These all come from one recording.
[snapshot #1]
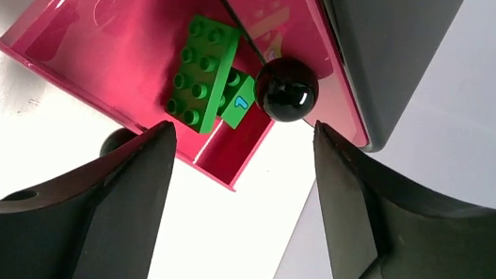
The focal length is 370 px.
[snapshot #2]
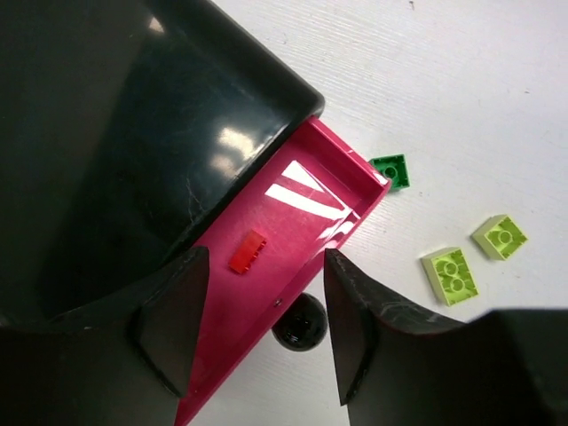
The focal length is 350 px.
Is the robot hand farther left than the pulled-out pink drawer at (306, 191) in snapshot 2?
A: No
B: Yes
B: Yes
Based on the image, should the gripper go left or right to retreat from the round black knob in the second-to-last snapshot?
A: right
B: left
B: left
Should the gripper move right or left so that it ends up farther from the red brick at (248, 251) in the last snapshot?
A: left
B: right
B: right
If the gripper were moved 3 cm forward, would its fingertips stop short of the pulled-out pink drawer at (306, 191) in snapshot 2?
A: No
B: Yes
B: Yes
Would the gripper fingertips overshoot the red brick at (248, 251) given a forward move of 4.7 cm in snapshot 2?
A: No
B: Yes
B: Yes
